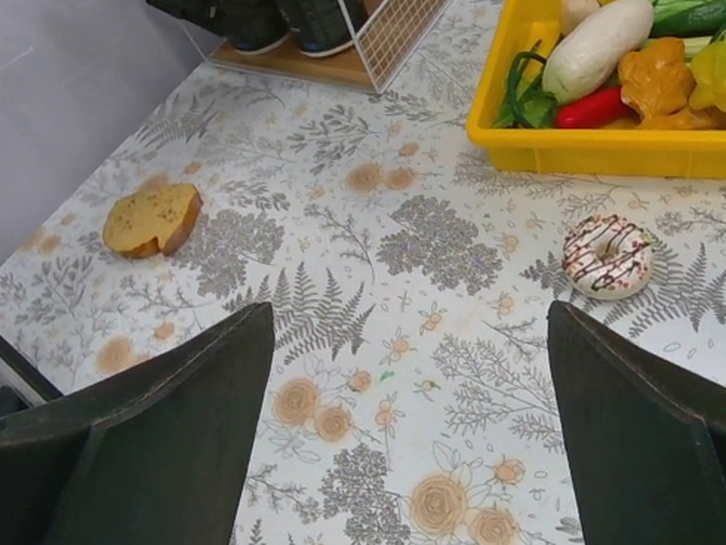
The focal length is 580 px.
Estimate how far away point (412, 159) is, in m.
0.599
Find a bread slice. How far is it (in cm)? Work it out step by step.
Location: (151, 221)
Endpoints: (104, 228), (198, 215)
Size in pixels = sqrt((198 - 104)**2 + (228 - 215)**2) = 95 px
Actual size ~ 10.9 cm
Distance = focal length * actual size / size in pixels = 580 * 10.9 / 95 = 66.5 cm
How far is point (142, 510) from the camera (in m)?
0.079
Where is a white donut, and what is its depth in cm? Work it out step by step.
Location: (609, 253)
Endpoints: (563, 257), (652, 257)
Size in pixels = 652 - 563 = 89 px
Actual size ~ 6.5 cm
Distance = focal length * actual size / size in pixels = 580 * 6.5 / 89 = 42.4 cm
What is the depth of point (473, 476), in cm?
40.9
